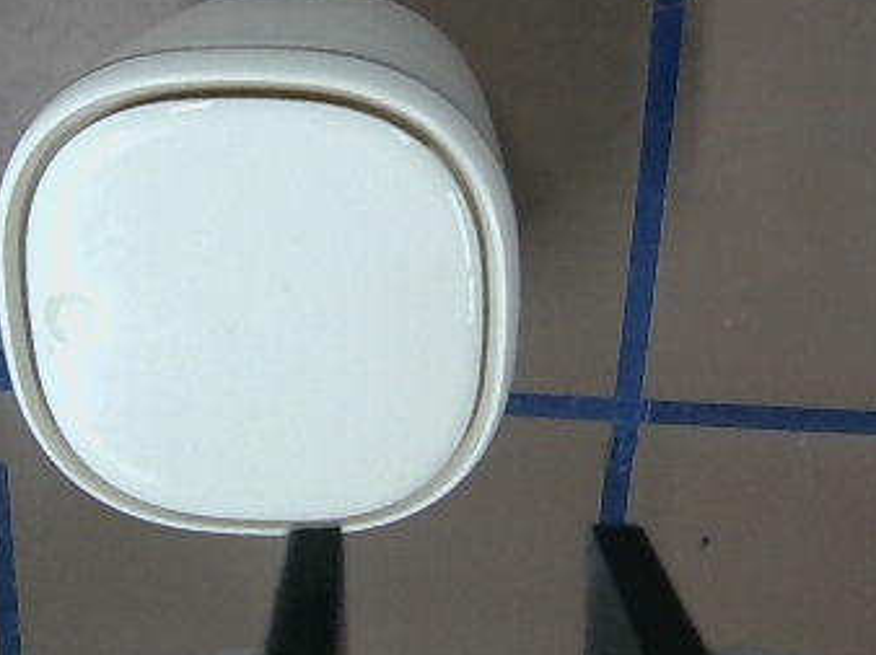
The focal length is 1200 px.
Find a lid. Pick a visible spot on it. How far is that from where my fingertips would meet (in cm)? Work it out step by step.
Where the fingertips would meet: pixel (464, 610), depth ≈ 16.0 cm
Lid: pixel (255, 296), depth ≈ 29.4 cm
Forward = object depth - fingertip depth = 29.4 - 16.0 = 13.4 cm
Right of the fingertips ≈ -4.2 cm
Down from the fingertips ≈ -2.7 cm
Straight-line distance = sqrt(forward^2 + right^2 + down^2) = sqrt(13.4^2 + (-4.2)^2 + (-2.7)^2) = 14.3 cm
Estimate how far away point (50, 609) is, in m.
0.492
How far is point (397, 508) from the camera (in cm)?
31.2
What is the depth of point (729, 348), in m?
0.438
